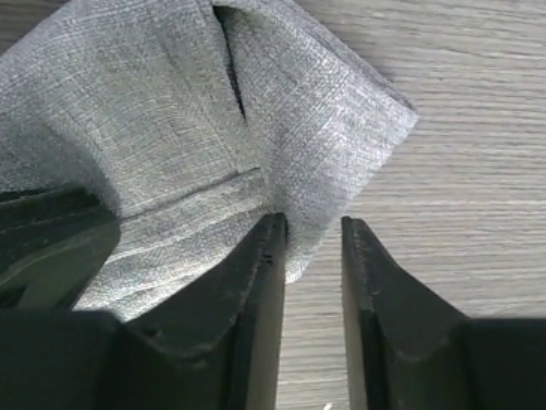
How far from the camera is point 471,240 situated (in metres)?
0.207

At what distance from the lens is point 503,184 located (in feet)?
0.637

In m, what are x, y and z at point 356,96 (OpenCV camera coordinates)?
(0.020, -0.025, 0.135)

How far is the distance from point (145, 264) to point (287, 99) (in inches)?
2.53

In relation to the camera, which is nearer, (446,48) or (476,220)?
(446,48)

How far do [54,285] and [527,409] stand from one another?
121mm

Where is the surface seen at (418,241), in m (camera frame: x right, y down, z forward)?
(0.051, 0.013, 0.202)

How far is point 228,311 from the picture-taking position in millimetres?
87

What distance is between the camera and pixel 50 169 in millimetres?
145

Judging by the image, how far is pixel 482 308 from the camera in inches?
9.06

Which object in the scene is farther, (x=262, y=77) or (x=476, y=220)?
(x=476, y=220)

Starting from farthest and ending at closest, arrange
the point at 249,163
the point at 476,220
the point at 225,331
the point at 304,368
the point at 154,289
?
the point at 304,368 > the point at 476,220 > the point at 154,289 > the point at 249,163 > the point at 225,331

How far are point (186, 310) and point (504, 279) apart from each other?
170 mm

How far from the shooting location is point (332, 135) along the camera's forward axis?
5.44 inches

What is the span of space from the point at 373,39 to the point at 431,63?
0.066ft

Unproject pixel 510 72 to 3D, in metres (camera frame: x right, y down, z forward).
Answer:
(0.072, -0.040, 0.169)

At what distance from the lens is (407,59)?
160 millimetres

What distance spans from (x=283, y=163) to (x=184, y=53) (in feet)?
0.117

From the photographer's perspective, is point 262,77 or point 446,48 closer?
point 262,77

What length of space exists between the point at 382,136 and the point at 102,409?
4.57 inches

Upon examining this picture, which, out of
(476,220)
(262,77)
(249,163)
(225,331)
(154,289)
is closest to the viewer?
(225,331)

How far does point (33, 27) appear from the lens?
139 millimetres

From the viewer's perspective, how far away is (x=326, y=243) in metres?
0.196
